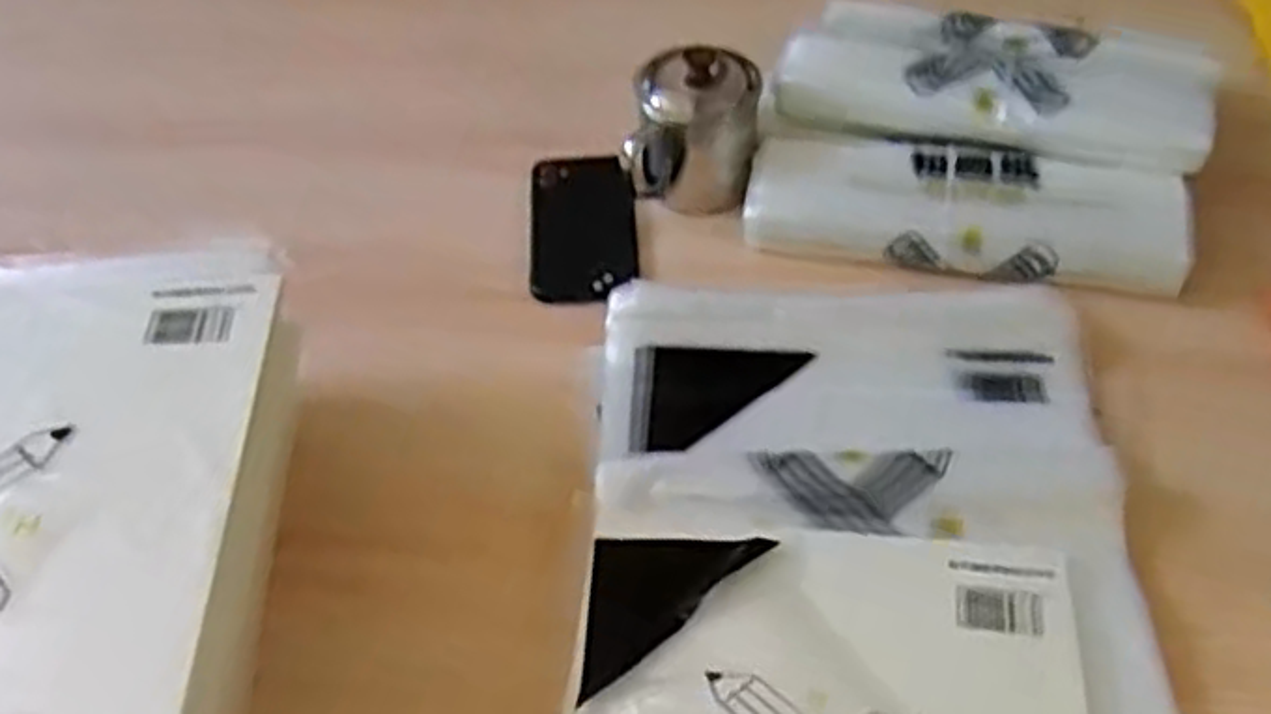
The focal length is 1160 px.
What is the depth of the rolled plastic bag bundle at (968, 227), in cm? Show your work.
Opposite edges: (747, 186), (1195, 242)
Actual span across the view ≈ 31.8 cm
Span in pixels = √((1195 − 747)² + (242 − 186)²) = 451 px
Depth = focal length × actual span / span in pixels = 1160 × 31.8 / 451 = 81.8 cm
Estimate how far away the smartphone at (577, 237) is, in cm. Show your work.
Opposite edges: (583, 157), (583, 303)
Actual span across the view ≈ 10.8 cm
Span in pixels = 303 − 157 = 146 px
Depth = focal length × actual span / span in pixels = 1160 × 10.8 / 146 = 85.8 cm
